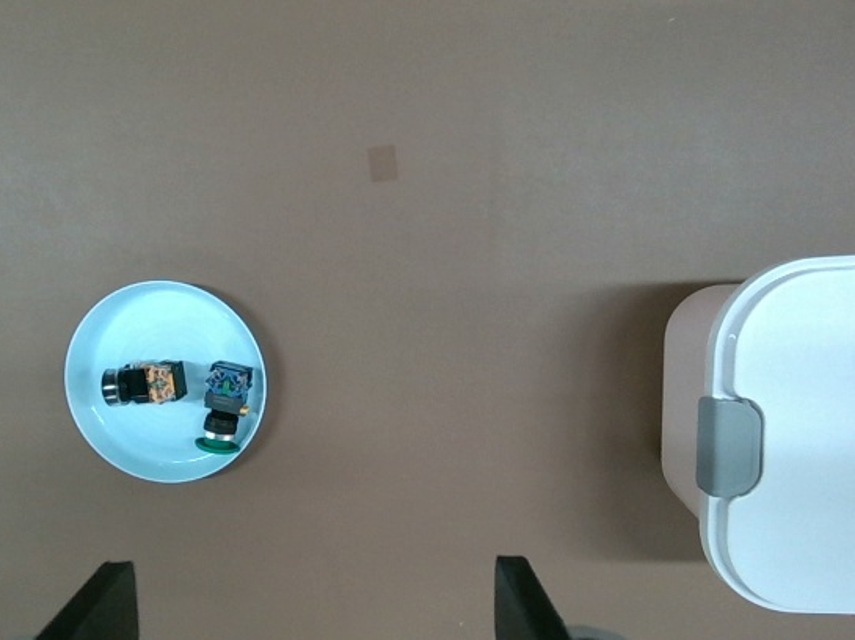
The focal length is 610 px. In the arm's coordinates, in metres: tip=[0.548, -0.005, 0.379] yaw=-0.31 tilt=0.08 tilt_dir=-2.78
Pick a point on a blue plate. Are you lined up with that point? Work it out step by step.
Blue plate: at (149, 319)
Spot straight below the gripper: (374, 350)
Offset right in the picture ≈ -0.204 m
Offset up in the picture ≈ 0.031 m
Picture right, in the arm's axes = (cos(yaw), sin(yaw)) = (cos(-0.31), sin(-0.31)) = (0.952, -0.305)
Picture up, in the arm's axes = (-sin(yaw), cos(yaw)) = (0.305, 0.952)
Move = offset right × picture right + offset up × picture up = -0.204 × (0.952, -0.305) + 0.031 × (0.305, 0.952) = (-0.185, 0.092) m
Target = tip + move = (0.548, -0.005) + (-0.185, 0.092) = (0.363, 0.087) m
Distance to move = √((-0.185)² + 0.092²) = 0.207 m
Lined up (within 0.02 m)? 0.207 ≥ 0.02, so no
